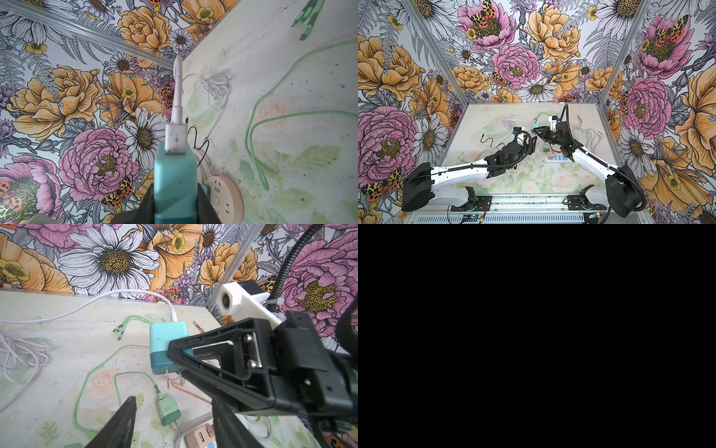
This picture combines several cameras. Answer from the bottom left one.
Forward gap along the approach axis between gripper tips and the turquoise block-shaped charger plug at x=168, y=341?
a. 84 mm
b. 42 mm
c. 169 mm
d. 21 mm
b.
What's the left/right, up/down, in/out move that gets the jaws onto the small green charger plug at x=169, y=413?
a. left: 10 mm, then down: 181 mm, then forward: 108 mm
b. left: 10 mm, then up: 181 mm, then forward: 108 mm
a.
How far to the side of the end effector does the turquoise block-shaped charger plug at x=168, y=341 lie? Give it in millimeters.
Left: 5 mm.
up or down, end-effector frame, gripper line to the turquoise block-shaped charger plug at x=168, y=341, how far
a. down: 26 mm
b. up: 26 mm
b.
